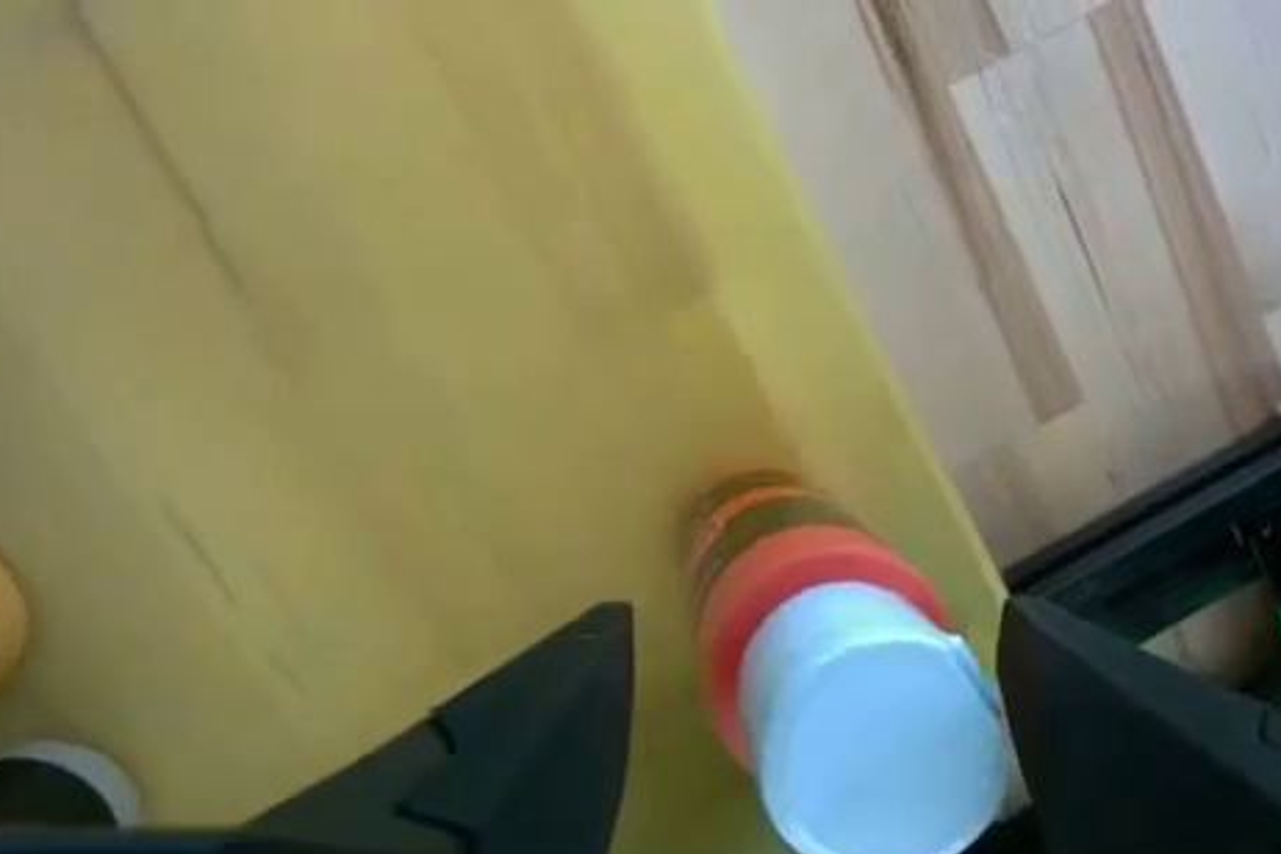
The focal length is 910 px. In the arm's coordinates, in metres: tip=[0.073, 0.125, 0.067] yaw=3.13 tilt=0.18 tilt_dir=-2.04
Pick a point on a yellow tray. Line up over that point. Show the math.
Yellow tray: at (359, 295)
Spot straight below the gripper: (838, 644)
Gap right in the image ≈ -0.080 m
Gap up in the image ≈ 0.043 m
Image right, in the arm's axes = (cos(yaw), sin(yaw)) = (cos(3.13), sin(3.13)) = (-1.000, 0.012)
Image up, in the arm's axes = (-sin(yaw), cos(yaw)) = (-0.012, -1.000)
Move = gap right × image right + gap up × image up = -0.080 × (-1.000, 0.012) + 0.043 × (-0.012, -1.000) = (0.079, -0.044) m
New position = tip + move = (0.073, 0.125) + (0.079, -0.044) = (0.152, 0.081) m
Distance to move = √(0.079² + (-0.044)²) = 0.090 m
Already lined up (within 0.02 m)? 0.090 ≥ 0.02, so no
